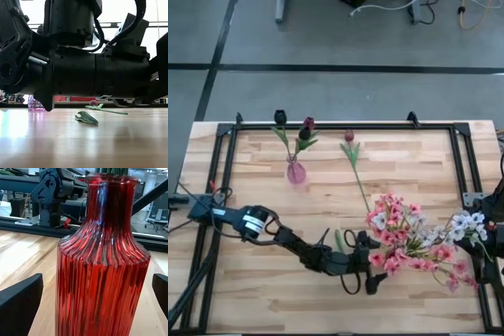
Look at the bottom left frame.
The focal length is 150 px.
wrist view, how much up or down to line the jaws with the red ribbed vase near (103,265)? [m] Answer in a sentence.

In the end effector frame, the vertical misalignment between the approach axis and the red ribbed vase near (103,265) is 0.025 meters up.

